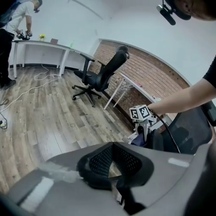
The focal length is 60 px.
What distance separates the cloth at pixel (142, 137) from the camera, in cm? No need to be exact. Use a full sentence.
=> The cloth at pixel (142, 137) has a depth from the camera of 28 cm.
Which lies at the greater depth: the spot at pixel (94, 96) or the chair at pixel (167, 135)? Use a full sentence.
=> Ranking the spot at pixel (94, 96) and the chair at pixel (167, 135) by depth, the farther comes out as the spot at pixel (94, 96).
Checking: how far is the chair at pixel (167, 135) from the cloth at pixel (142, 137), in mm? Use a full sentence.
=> The 3D distance between the chair at pixel (167, 135) and the cloth at pixel (142, 137) comes to 289 mm.
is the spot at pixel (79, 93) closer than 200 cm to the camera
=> Yes
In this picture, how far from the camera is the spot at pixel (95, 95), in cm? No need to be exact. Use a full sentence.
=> The estimated depth of the spot at pixel (95, 95) from the camera is 149 cm.
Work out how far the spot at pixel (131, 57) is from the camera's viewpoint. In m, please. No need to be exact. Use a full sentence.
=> From the viewpoint of this photo, the spot at pixel (131, 57) is 1.16 m away.
